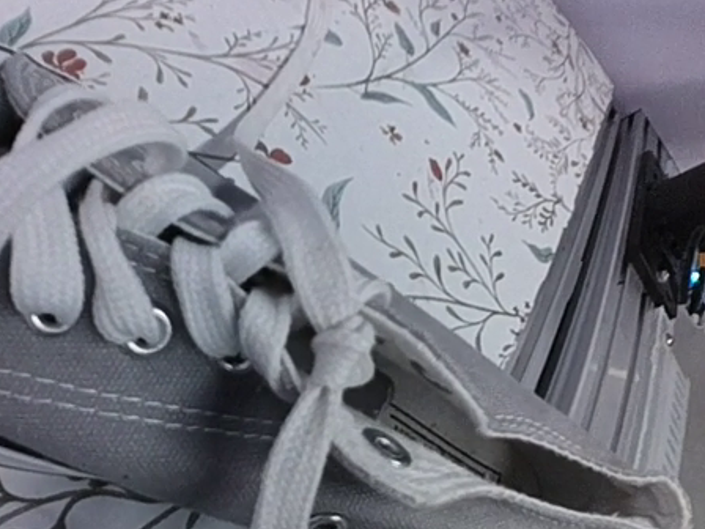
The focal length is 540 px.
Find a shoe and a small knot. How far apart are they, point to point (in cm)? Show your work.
Shoe: pixel (203, 359), depth: about 8.9 cm
Small knot: pixel (343, 348), depth: about 7.9 cm
Offset in the image plane: about 2.3 cm
Depth offset = 8.9 - 7.9 = 1.0 cm
Distance = sqrt(offset in the image plane^2 + depth offset^2) = sqrt(2.3^2 + 1.0^2) = 2.5 cm
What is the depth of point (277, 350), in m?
0.08
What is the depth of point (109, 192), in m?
0.08
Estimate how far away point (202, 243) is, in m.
0.08
